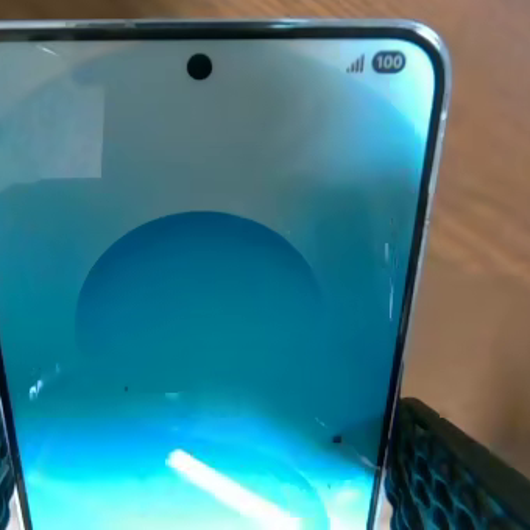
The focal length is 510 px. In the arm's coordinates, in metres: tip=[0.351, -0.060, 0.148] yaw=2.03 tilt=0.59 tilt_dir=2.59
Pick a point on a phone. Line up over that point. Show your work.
Phone: at (195, 156)
Going straight down, the gripper lands at: (189, 429)
Offset right in the image ≈ -0.006 m
Offset up in the image ≈ 0.050 m
Image right, in the arm's axes = (cos(yaw), sin(yaw)) = (cos(2.03), sin(2.03)) = (-0.443, 0.896)
Image up, in the arm's axes = (-sin(yaw), cos(yaw)) = (-0.896, -0.443)
Move = offset right × image right + offset up × image up = -0.006 × (-0.443, 0.896) + 0.050 × (-0.896, -0.443) = (-0.042, -0.028) m
New position = tip + move = (0.351, -0.060) + (-0.042, -0.028) = (0.309, -0.088) m
Distance to move = √((-0.042)² + (-0.028)²) = 0.050 m
Already lined up (within 0.02 m)? 0.050 ≥ 0.02, so no
